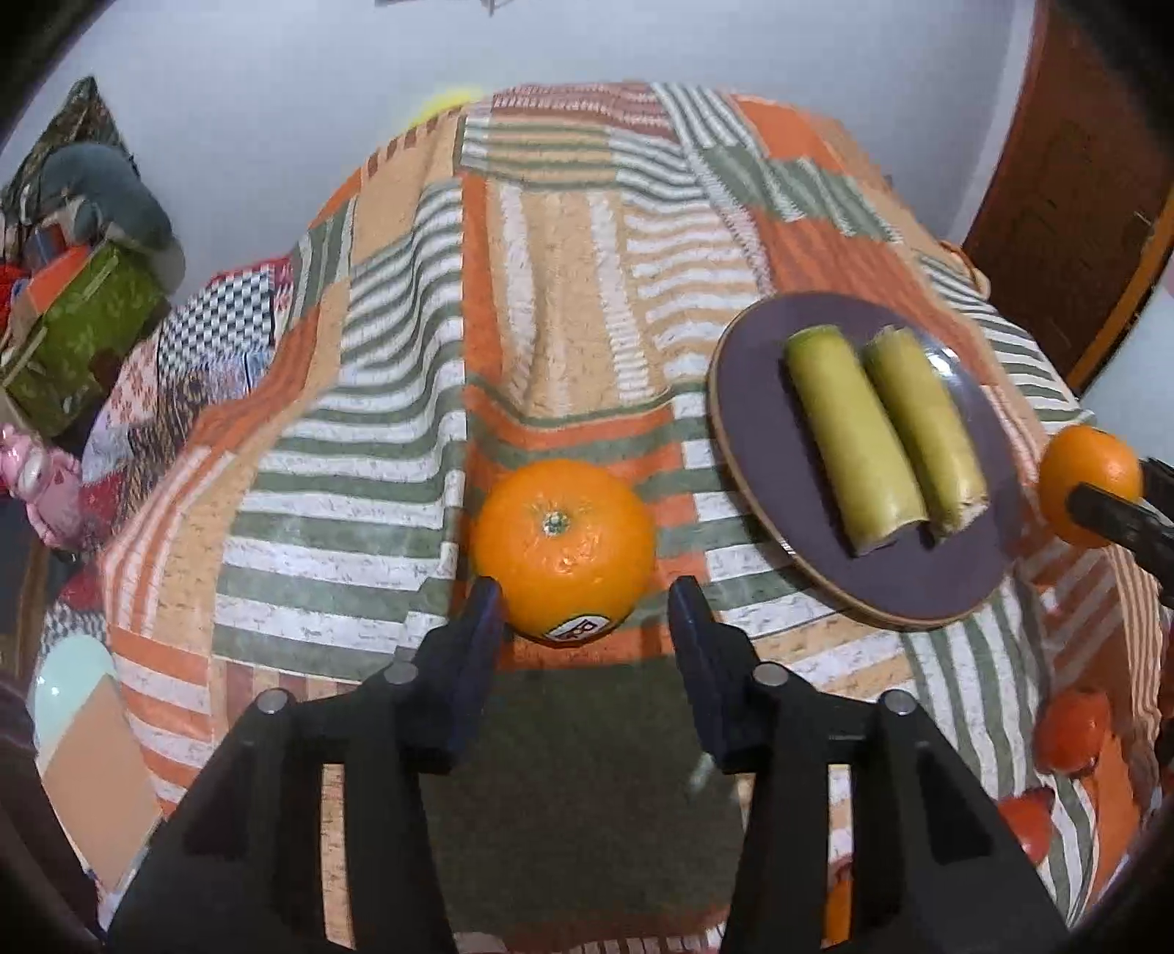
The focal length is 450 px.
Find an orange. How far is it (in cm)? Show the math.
Location: (564, 534)
Endpoints: (518, 470), (616, 625)
Size in the image = √((616 − 518)² + (625 − 470)²) = 183 px
Physical size ≈ 5.9 cm
Distance from the camera = focal length × physical size ÷ size in the image = 450 × 5.9 ÷ 183 = 14.5 cm
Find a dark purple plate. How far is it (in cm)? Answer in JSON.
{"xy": [919, 581], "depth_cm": 15.6}
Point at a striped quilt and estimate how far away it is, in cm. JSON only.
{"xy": [527, 279], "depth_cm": 23.6}
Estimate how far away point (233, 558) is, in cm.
13.9
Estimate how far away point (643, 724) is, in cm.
13.5
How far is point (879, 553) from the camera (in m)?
0.166
